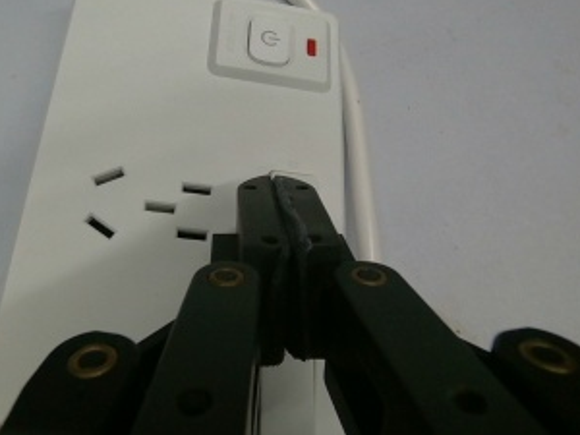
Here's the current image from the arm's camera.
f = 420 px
Q: When swapping the red light and the white power strip, which object travels toward the left of the frame: the white power strip or the red light?
A: the red light
Q: Starting at the middle of the photo, does the path to the white power strip head away from or towards the left border?
A: towards
Q: If the photo is rotated 90 degrees clockwise, which ends up farther left: the switch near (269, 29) or the white power strip?
A: the white power strip
